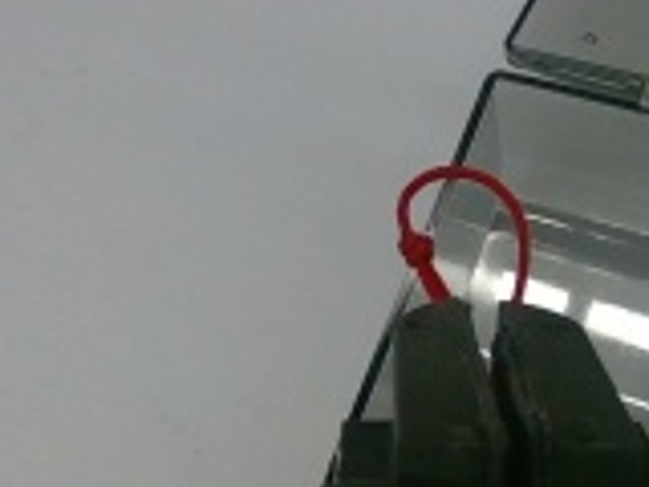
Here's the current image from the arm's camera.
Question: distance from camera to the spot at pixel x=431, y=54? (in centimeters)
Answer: 24.2 centimeters.

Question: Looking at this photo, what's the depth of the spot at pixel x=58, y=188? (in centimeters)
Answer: 25.0 centimeters.

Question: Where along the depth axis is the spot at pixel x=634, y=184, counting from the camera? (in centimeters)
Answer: 20.7 centimeters.

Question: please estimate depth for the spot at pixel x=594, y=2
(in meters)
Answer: 0.203 meters.

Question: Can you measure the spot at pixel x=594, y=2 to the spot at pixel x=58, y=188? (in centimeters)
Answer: 14.8 centimeters.

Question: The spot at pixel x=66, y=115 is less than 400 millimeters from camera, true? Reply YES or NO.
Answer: YES.

